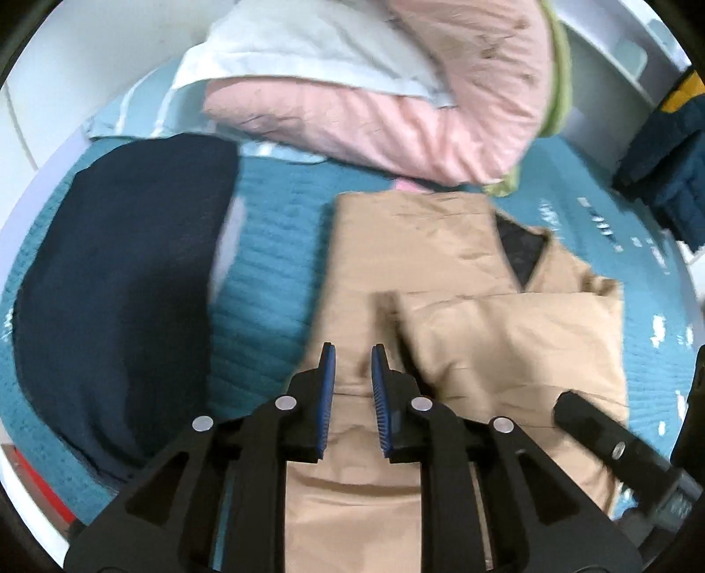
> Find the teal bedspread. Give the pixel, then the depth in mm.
(268, 273), 260mm
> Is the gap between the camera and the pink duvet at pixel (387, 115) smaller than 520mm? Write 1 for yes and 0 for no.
1
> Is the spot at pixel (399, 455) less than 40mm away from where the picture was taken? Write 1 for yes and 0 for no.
0
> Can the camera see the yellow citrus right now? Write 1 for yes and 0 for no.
0
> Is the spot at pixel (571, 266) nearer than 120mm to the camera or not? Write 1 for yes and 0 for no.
0
